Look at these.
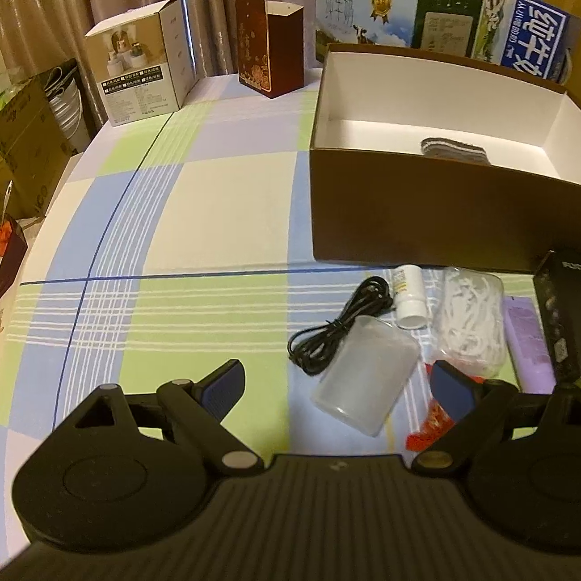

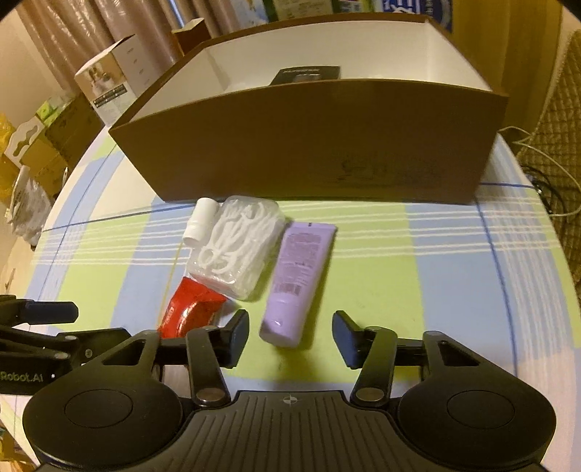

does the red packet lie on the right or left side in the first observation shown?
right
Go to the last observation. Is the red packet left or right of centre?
left
